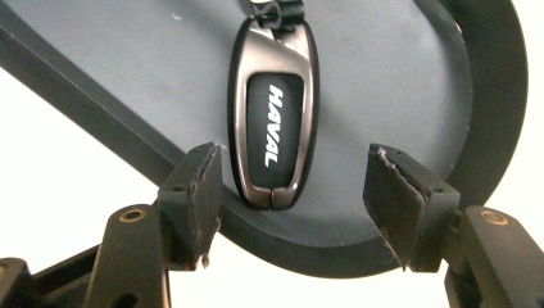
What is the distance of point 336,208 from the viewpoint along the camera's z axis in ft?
0.508

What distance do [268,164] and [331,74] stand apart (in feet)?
0.185

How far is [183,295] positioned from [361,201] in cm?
11.3

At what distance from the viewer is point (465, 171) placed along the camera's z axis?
144 millimetres

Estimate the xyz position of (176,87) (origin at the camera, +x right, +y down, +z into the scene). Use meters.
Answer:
(-0.046, -0.033, 0.136)

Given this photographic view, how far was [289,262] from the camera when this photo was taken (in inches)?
5.36

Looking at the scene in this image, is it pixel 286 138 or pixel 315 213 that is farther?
pixel 315 213

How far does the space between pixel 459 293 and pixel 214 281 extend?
127mm

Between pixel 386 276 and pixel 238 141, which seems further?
pixel 386 276

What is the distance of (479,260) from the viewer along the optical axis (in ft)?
0.190

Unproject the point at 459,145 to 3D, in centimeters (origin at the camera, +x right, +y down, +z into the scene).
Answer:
(10.3, -0.4, 15.2)

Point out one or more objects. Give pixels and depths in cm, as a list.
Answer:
- key fob [275, 116]: 12.5 cm

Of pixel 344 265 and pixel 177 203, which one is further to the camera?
pixel 344 265

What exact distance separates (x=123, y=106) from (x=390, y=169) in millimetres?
123

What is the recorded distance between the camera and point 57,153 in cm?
13.8

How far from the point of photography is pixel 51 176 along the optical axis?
0.458ft

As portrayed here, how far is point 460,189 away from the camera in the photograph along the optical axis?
0.143 meters

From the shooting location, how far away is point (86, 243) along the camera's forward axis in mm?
147
